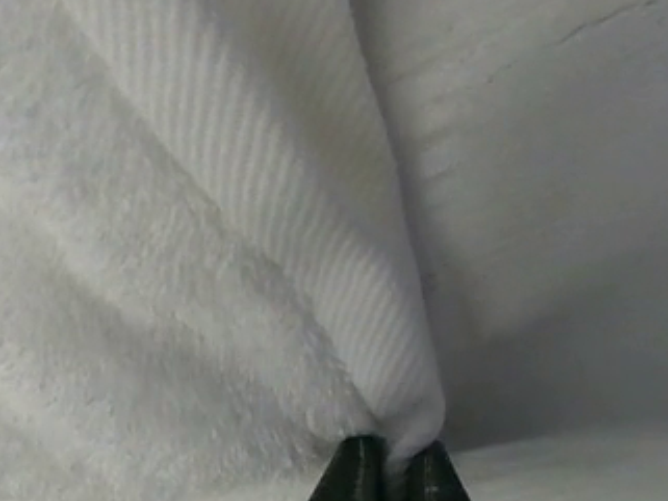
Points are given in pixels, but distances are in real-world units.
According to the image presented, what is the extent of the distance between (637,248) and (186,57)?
6.7 cm

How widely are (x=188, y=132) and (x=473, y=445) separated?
0.073 metres

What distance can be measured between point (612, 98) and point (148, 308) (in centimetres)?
8.2

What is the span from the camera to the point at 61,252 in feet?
0.469

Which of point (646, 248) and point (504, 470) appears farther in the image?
point (504, 470)

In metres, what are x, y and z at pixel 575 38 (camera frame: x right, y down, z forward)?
(0.030, -0.026, 0.102)

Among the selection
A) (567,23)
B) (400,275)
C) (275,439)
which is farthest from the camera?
(275,439)

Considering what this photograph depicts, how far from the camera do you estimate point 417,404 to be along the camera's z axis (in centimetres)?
13.3

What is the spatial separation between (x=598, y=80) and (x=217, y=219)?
59 mm

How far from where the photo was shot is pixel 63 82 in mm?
126

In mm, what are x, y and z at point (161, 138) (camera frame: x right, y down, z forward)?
(-25, -16, 125)

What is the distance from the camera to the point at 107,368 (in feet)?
0.502

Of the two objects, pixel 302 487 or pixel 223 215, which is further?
pixel 302 487

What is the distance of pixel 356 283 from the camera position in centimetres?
12.5

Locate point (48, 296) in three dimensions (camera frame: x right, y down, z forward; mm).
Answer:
(-50, 8, 150)

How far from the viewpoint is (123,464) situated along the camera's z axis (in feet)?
0.532

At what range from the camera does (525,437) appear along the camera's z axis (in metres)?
0.140

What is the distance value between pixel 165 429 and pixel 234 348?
0.026m

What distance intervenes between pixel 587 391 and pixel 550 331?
0.044 ft

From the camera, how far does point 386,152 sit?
0.383 feet

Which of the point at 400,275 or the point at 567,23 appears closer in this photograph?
the point at 567,23

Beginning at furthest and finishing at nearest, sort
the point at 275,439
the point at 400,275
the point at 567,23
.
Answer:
the point at 275,439, the point at 400,275, the point at 567,23

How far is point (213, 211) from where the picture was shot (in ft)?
0.421
